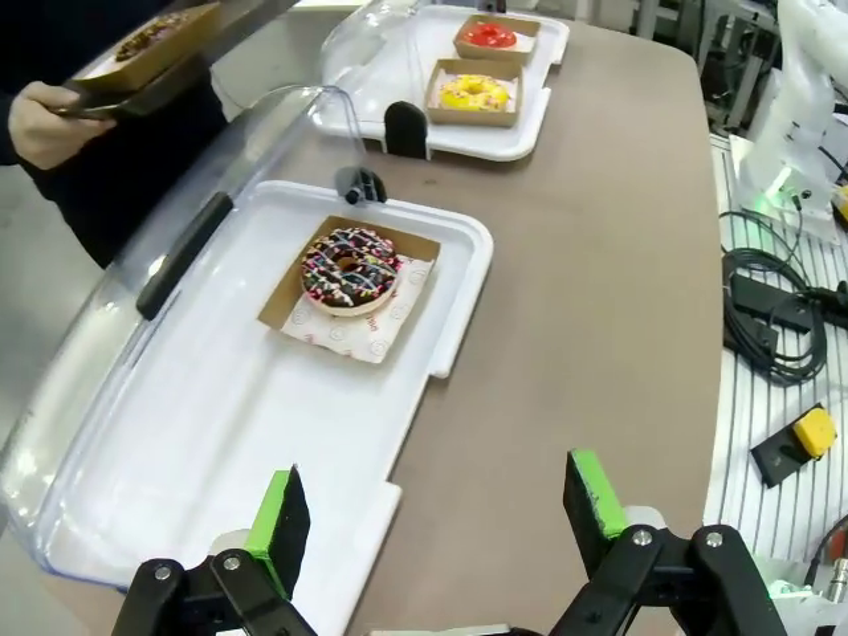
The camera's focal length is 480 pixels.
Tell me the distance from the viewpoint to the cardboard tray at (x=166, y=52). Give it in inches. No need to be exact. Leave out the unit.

13

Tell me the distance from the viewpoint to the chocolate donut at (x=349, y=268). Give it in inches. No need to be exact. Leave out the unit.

18

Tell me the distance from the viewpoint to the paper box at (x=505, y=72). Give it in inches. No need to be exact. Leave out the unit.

26

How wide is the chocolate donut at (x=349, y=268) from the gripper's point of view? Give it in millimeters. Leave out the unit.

92

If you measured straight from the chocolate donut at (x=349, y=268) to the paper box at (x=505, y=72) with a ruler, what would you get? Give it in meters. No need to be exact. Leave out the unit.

0.43

